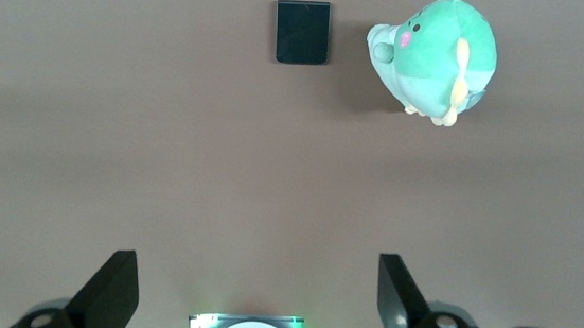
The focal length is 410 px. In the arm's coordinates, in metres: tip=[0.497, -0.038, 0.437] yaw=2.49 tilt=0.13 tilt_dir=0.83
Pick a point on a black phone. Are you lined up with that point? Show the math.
Black phone: pixel (303, 21)
Going straight down, the gripper lands at: (281, 80)
Gap right in the image: about 0.033 m
Gap up in the image: about 0.083 m
Image right, in the arm's axes = (cos(yaw), sin(yaw)) = (cos(2.49), sin(2.49)) = (-0.795, 0.606)
Image up, in the arm's axes = (-sin(yaw), cos(yaw)) = (-0.606, -0.795)
Move = gap right * image right + gap up * image up = 0.033 * (-0.795, 0.606) + 0.083 * (-0.606, -0.795) = (-0.077, -0.046) m
Target = tip + move = (0.497, -0.038) + (-0.077, -0.046) = (0.420, -0.084) m
Distance to move = sqrt((-0.077)^2 + (-0.046)^2) = 0.090 m
Lined up (within 0.02 m)? 0.090 >= 0.02, so no
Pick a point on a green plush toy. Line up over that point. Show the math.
Green plush toy: pixel (432, 59)
Going straight down, the gripper lands at: (281, 80)
Gap right in the image: about 0.156 m
Gap up in the image: about 0.048 m
Image right, in the arm's axes = (cos(yaw), sin(yaw)) = (cos(2.49), sin(2.49)) = (-0.795, 0.606)
Image up, in the arm's axes = (-sin(yaw), cos(yaw)) = (-0.606, -0.795)
Move = gap right * image right + gap up * image up = 0.156 * (-0.795, 0.606) + 0.048 * (-0.606, -0.795) = (-0.153, 0.056) m
Target = tip + move = (0.497, -0.038) + (-0.153, 0.056) = (0.344, 0.018) m
Distance to move = sqrt((-0.153)^2 + 0.056^2) = 0.163 m
Lined up before the move (within 0.02 m)? 0.163 >= 0.02, so no
